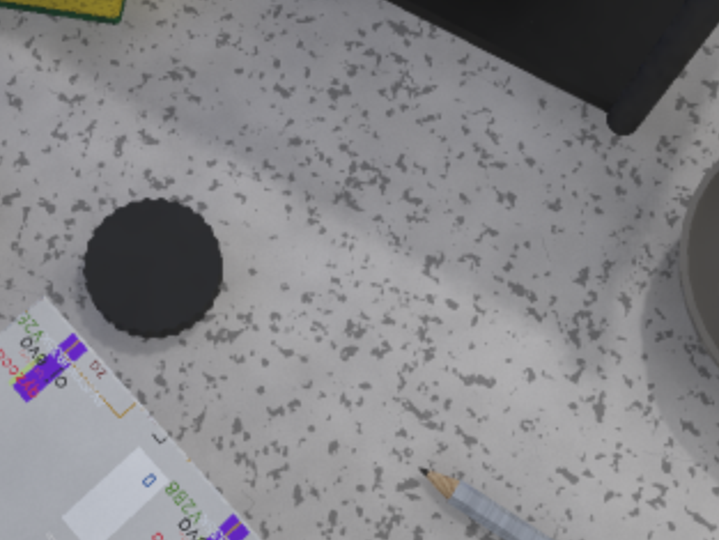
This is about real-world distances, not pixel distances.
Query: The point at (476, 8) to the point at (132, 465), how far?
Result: 30.4 centimetres
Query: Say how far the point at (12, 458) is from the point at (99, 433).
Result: 2.2 centimetres
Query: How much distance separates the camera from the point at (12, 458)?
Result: 28.7 centimetres
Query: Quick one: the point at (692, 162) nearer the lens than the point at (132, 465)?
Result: no
